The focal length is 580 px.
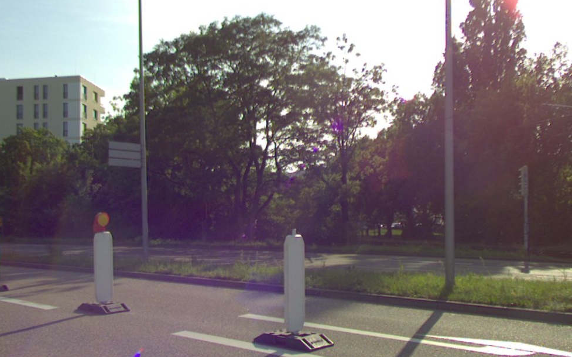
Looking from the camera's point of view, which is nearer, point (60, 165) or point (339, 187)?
point (339, 187)

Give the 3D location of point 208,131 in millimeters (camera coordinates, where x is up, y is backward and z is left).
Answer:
(2289, -29230, 3941)

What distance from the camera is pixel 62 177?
40.9m

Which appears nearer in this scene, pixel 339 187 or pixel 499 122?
pixel 339 187

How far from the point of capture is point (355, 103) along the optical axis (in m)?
27.7

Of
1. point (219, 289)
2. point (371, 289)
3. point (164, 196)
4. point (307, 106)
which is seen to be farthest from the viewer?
point (164, 196)

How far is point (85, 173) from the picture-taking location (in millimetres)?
43607

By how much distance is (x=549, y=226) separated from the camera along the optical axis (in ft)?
107

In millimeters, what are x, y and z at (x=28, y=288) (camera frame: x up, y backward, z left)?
(-2224, -11900, 5400)

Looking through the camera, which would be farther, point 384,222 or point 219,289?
point 384,222

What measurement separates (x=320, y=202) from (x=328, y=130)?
24.2ft

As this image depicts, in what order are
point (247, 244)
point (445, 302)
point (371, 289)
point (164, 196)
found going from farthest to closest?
point (164, 196)
point (247, 244)
point (371, 289)
point (445, 302)

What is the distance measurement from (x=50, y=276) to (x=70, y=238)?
28262 mm

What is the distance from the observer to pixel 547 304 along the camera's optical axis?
8.07 meters

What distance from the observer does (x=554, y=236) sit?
32.2 meters

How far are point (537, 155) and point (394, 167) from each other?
1577 cm

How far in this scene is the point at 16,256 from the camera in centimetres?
1887

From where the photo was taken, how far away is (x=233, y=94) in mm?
31408

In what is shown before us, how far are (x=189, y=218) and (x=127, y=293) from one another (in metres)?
27.8

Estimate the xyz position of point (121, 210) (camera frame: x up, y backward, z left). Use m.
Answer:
(-2.11, -39.55, 11.32)

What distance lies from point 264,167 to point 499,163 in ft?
46.9

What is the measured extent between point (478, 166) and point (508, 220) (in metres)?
6.55

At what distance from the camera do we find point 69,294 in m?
10.8
